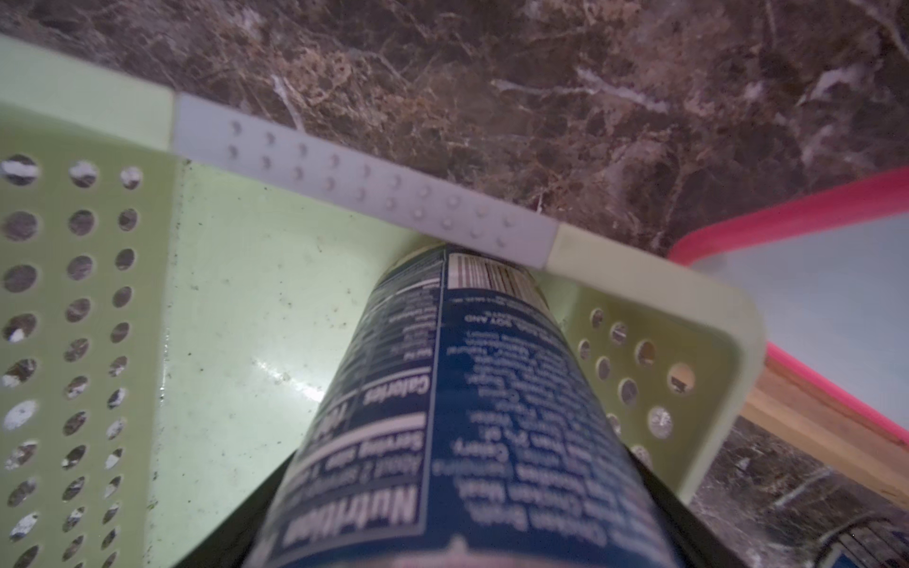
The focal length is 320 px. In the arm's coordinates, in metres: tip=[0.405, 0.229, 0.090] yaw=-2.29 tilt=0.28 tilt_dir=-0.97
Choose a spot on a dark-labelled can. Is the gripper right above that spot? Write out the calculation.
Dark-labelled can: pixel (431, 472)
Spot straight below the gripper: (443, 360)
Error right in the picture ~ -0.006 m
Error up in the picture ~ 0.034 m, after correcting for the viewing angle (in raw pixels, the point is below the landing spot)
Picture right, in the arm's axes = (cos(yaw), sin(yaw)) = (cos(-2.29), sin(-2.29)) = (-0.659, -0.752)
Picture up, in the arm's axes = (-sin(yaw), cos(yaw)) = (0.752, -0.659)
Move = error right * picture right + error up * picture up = -0.006 * (-0.659, -0.752) + 0.034 * (0.752, -0.659) = (0.030, -0.018) m
New position = tip + move = (0.405, 0.229) + (0.030, -0.018) = (0.435, 0.211) m
Distance to move = sqrt(0.030**2 + (-0.018)**2) = 0.035 m
Lined up (within 0.02 m)? 0.035 >= 0.02, so no
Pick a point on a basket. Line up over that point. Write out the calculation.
Basket: pixel (187, 280)
Spot straight below the gripper: (443, 360)
Error right in the picture ~ -0.118 m
Error up in the picture ~ 0.041 m
Picture right, in the arm's axes = (cos(yaw), sin(yaw)) = (cos(-2.29), sin(-2.29)) = (-0.659, -0.752)
Picture up, in the arm's axes = (-sin(yaw), cos(yaw)) = (0.752, -0.659)
Move = error right * picture right + error up * picture up = -0.118 * (-0.659, -0.752) + 0.041 * (0.752, -0.659) = (0.109, 0.062) m
New position = tip + move = (0.405, 0.229) + (0.109, 0.062) = (0.514, 0.291) m
Distance to move = sqrt(0.109**2 + 0.062**2) = 0.125 m
Lined up already (within 0.02 m)? 0.125 >= 0.02, so no
